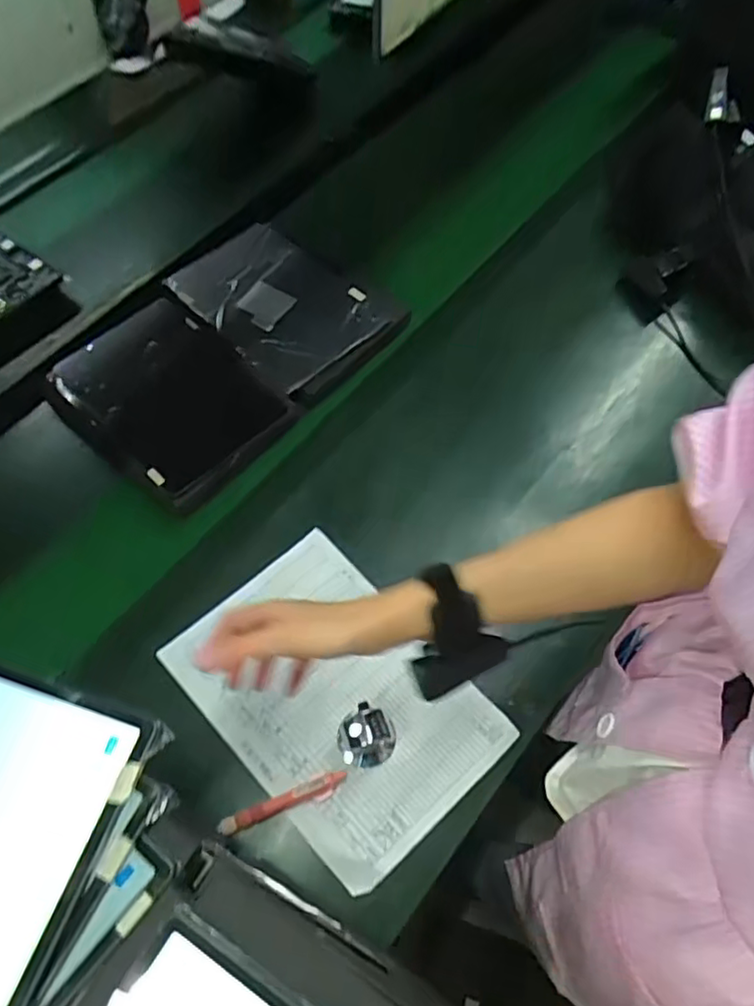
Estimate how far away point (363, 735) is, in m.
0.538
